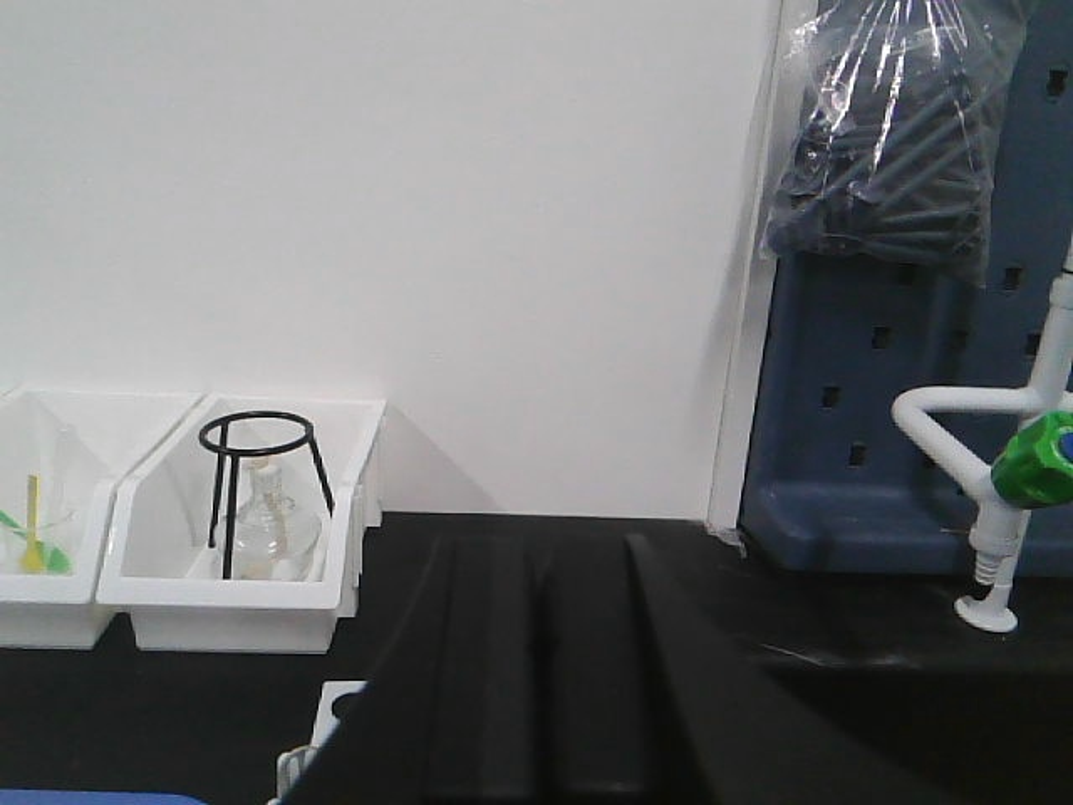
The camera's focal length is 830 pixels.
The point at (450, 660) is 12.7 in above the table.
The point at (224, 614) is 1.5 in above the table.
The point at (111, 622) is 0.0 in above the table.
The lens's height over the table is 14.9 in.
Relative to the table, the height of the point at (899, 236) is 11.5 in.
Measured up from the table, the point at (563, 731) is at 12.8 in.
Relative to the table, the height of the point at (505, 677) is 12.8 in.
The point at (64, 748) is 0.0 in above the table.
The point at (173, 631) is 0.8 in above the table.
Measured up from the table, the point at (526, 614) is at 12.7 in.
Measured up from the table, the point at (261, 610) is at 2.0 in.
